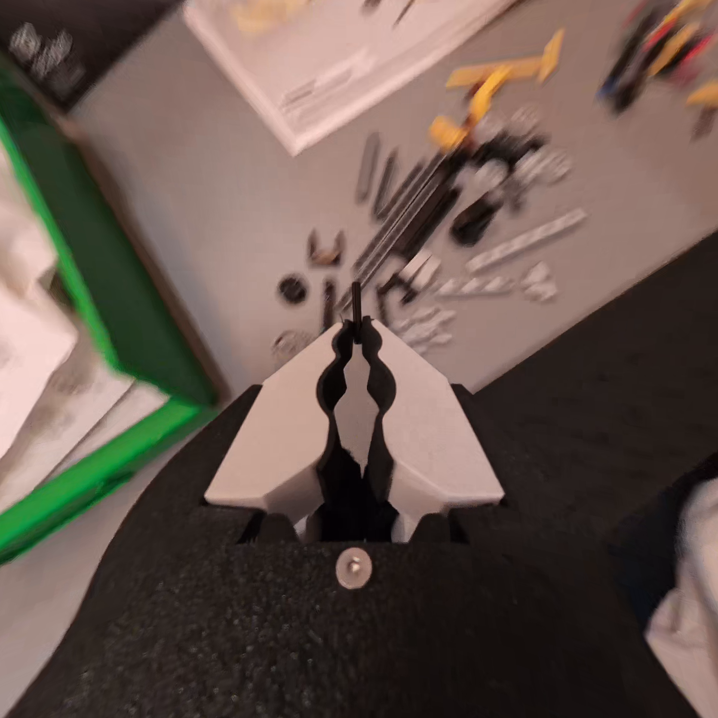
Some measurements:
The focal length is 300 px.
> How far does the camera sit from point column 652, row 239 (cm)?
roughly 21.4 cm
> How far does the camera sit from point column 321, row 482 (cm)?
roughly 7.0 cm
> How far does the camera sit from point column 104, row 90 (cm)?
roughly 26.1 cm
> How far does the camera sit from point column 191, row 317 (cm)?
roughly 22.1 cm
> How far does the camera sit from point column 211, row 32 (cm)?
roughly 26.6 cm
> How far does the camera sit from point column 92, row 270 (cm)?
roughly 13.4 cm
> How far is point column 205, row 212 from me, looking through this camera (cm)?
roughly 23.6 cm
